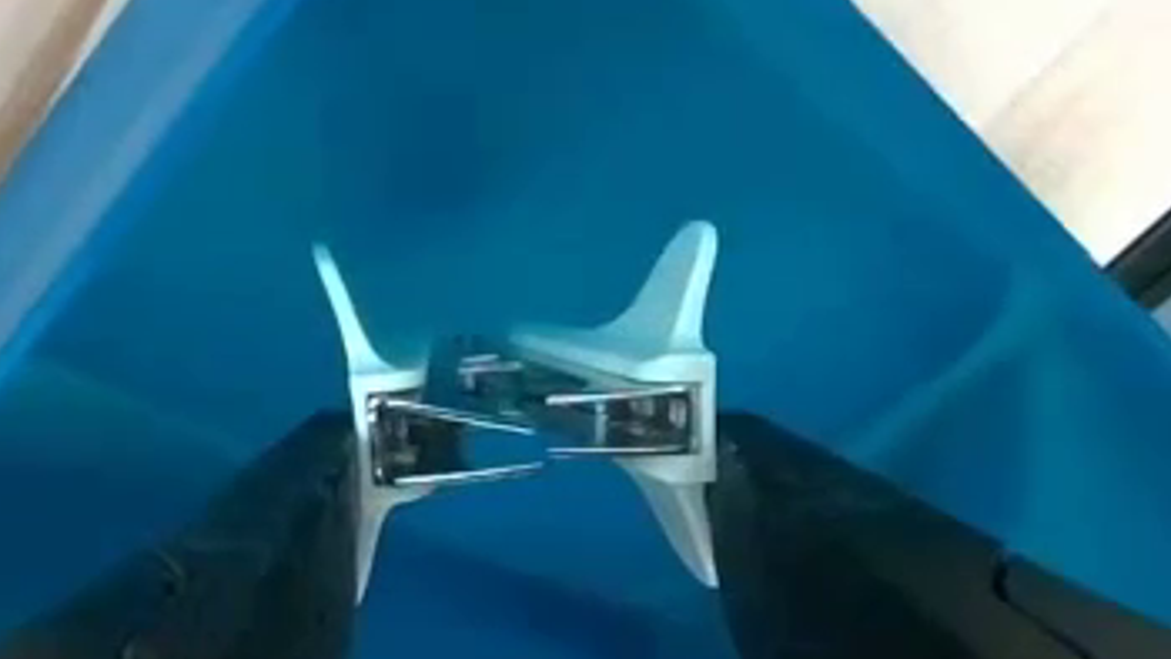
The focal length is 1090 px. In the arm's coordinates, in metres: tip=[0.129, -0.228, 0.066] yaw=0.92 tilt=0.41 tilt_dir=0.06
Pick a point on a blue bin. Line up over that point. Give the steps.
Blue bin: pixel (483, 48)
Going straight down, the gripper lands at: (377, 143)
Gap right in the image ≈ 0.015 m
Gap up in the image ≈ 0.013 m
Image right, in the arm's axes = (cos(yaw), sin(yaw)) = (cos(0.92), sin(0.92)) = (0.606, 0.796)
Image up, in the arm's axes = (-sin(yaw), cos(yaw)) = (-0.796, 0.606)
Move = gap right × image right + gap up × image up = 0.015 × (0.606, 0.796) + 0.013 × (-0.796, 0.606) = (-0.001, 0.020) m
Target = tip + move = (0.129, -0.228) + (-0.001, 0.020) = (0.128, -0.208) m
Length of the move = √((-0.001)² + 0.020²) = 0.02002 m
Already lined up (within 0.02 m)? 0.02002 ≥ 0.02, so no
